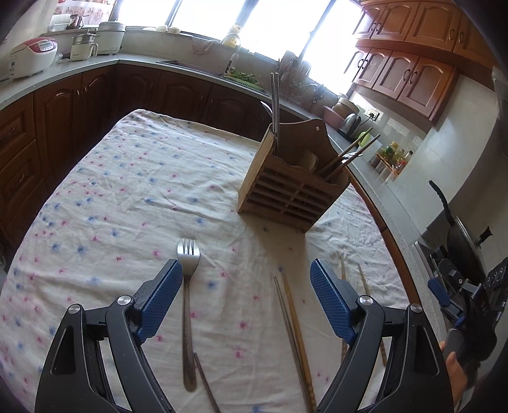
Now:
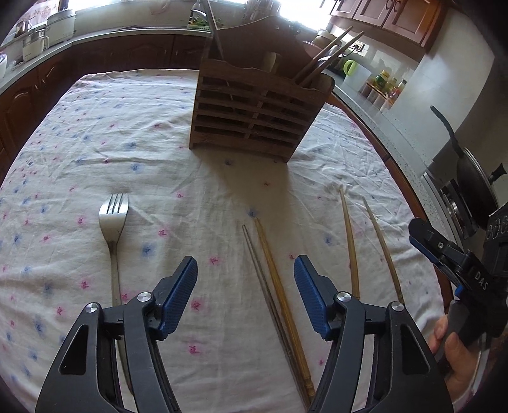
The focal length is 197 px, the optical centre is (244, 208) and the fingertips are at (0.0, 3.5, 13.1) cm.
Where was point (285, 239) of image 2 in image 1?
[300, 288]
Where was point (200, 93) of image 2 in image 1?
[259, 177]
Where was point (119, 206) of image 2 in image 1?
[193, 250]
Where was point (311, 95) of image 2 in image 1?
[333, 189]
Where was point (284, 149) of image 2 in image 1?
[305, 223]
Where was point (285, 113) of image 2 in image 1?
[312, 200]
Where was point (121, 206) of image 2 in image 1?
[194, 250]
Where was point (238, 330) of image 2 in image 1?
[267, 344]
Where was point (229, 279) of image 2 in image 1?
[264, 310]
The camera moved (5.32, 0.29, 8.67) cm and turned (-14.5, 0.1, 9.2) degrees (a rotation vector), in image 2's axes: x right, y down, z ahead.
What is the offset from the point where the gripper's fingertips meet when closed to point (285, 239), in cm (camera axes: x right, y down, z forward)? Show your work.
Same point in image 1: (300, 288)
Lens distortion: too large to triangulate
Depth ≈ 19.8 cm
Right of the camera = (x − centre x) × depth / focal length = (285 − 244) × 19.8 / 197 = 4.1 cm
Down from the camera = (y − centre y) × depth / focal length = (239 − 208) × 19.8 / 197 = 3.1 cm
From the fingertips = (right, down, depth) − fingertips = (4.1, 3.1, 19.8) − (0.0, 3.5, 13.1) = (4.1, -0.4, 6.7) cm
Between the fingers? no
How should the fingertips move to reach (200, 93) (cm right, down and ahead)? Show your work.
Same point in image 1: (259, 177)
Lens distortion: too large to triangulate
Depth ≈ 17.4 cm
Right of the camera ≈ -4.5 cm
Down from the camera ≈ -11.9 cm
From the fingertips = (right, down, depth) − fingertips = (-4.5, -11.9, 17.4) − (0.0, 3.5, 13.1) = (-4.5, -15.4, 4.3) cm
Between the fingers? no
